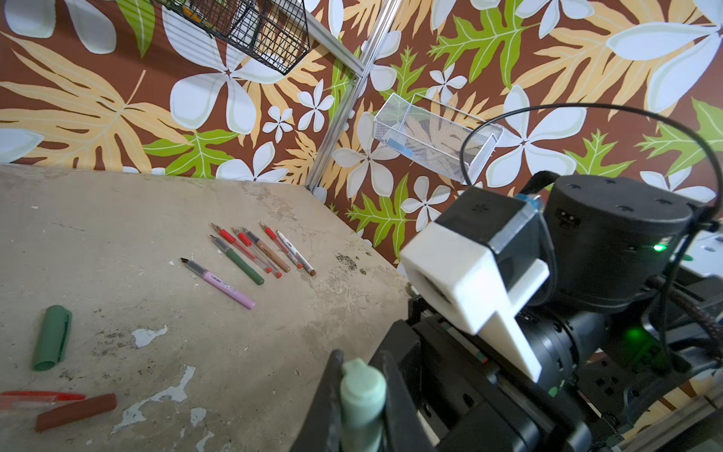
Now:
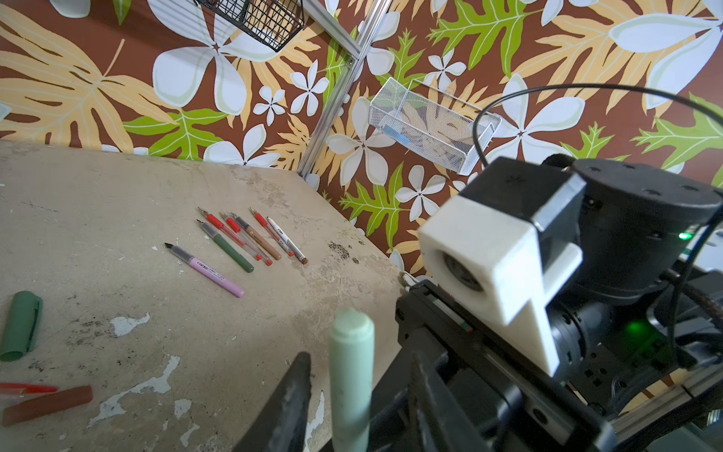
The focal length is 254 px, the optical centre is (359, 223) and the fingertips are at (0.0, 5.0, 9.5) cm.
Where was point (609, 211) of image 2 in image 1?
[586, 226]
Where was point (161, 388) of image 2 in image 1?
[178, 396]
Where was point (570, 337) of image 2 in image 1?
[560, 345]
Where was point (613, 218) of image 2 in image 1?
[590, 233]
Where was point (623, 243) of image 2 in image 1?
[602, 255]
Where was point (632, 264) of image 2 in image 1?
[614, 275]
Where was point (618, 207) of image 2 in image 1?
[594, 223]
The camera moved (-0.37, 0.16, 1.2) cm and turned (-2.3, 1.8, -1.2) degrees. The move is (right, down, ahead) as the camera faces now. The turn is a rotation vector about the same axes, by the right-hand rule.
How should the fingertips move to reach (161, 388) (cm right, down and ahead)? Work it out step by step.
Match in image 1: (178, 396)
Lens distortion: small
With the camera's turn undone = (178, 396) rotated by (2.3, -1.8, 1.2) degrees = (167, 381)
Disparity in y = 381 - 388 = -7 px, too small to triangulate
Depth: about 22.8 cm
Right of the camera: about -17.9 cm
Down from the camera: about 13.9 cm
From the fingertips = (right, down, depth) - fingertips = (-17.9, 13.9, 22.8) - (0.0, 5.0, 9.5) = (-17.9, 8.9, 13.3) cm
Is that point where the fingertips would close? no
